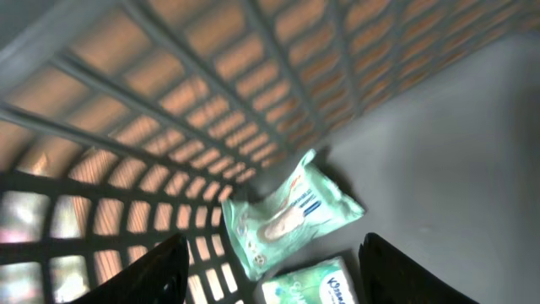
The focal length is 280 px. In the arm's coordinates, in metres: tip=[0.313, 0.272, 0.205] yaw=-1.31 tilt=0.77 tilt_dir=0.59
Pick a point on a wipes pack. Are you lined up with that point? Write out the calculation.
Wipes pack: pixel (274, 225)
Spot straight below the gripper: (326, 234)
Offset right in the image ≈ -0.041 m
Offset up in the image ≈ 0.008 m
Image right, in the arm's axes = (cos(yaw), sin(yaw)) = (cos(-1.31), sin(-1.31)) = (0.258, -0.966)
Image up, in the arm's axes = (-sin(yaw), cos(yaw)) = (0.966, 0.258)
Move = offset right · image right + offset up · image up = -0.041 · (0.258, -0.966) + 0.008 · (0.966, 0.258) = (-0.003, 0.042) m
New position = tip + move = (0.313, 0.272) + (-0.003, 0.042) = (0.310, 0.314) m
Distance to move = √((-0.003)² + 0.042²) = 0.042 m
Lined up (within 0.02 m)? 0.042 ≥ 0.02, so no
